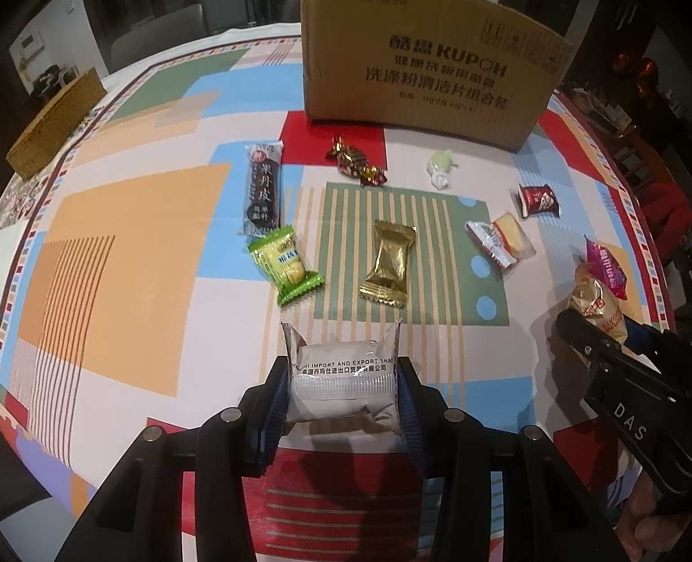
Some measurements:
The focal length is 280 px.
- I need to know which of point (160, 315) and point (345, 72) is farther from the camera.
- Point (345, 72).
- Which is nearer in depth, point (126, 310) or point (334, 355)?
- Point (334, 355).
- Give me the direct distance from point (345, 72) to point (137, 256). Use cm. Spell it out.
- Twenty-two centimetres.
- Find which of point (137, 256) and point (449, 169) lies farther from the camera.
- Point (449, 169).
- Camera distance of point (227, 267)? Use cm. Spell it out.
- Seventeen centimetres.
